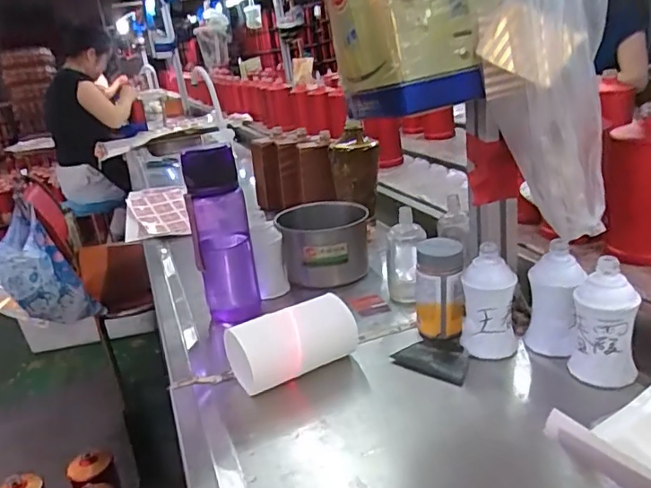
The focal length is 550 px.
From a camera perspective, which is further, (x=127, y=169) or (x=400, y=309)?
(x=127, y=169)

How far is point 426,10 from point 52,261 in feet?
3.752

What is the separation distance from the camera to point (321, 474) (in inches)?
17.34

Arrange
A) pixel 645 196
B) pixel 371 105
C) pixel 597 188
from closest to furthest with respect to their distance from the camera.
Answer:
pixel 597 188 < pixel 371 105 < pixel 645 196

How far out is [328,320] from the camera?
0.586 meters

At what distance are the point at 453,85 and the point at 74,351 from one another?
207.1 centimetres

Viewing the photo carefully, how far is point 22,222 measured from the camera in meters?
1.325

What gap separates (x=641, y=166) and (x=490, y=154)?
8.37 inches

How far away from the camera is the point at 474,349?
59.0cm

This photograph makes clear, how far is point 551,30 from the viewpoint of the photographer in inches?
18.79

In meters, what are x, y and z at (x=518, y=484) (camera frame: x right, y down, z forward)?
(0.210, 0.261, 0.592)

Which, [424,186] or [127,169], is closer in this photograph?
[424,186]

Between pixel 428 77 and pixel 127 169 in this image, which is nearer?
pixel 428 77

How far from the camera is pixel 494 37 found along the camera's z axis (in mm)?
491

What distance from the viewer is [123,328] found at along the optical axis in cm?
213.3

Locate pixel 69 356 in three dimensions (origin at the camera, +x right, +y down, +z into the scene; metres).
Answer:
(-1.013, 0.445, 2.159)

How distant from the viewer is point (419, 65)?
1.621 feet

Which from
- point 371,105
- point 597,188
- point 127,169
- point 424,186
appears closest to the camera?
point 597,188

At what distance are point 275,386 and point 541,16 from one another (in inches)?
17.14

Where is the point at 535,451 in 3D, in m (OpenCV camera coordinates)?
(0.228, 0.225, 0.592)

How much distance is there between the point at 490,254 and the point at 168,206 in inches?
31.39

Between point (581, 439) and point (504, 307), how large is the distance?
0.267 m

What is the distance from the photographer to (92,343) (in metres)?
2.150
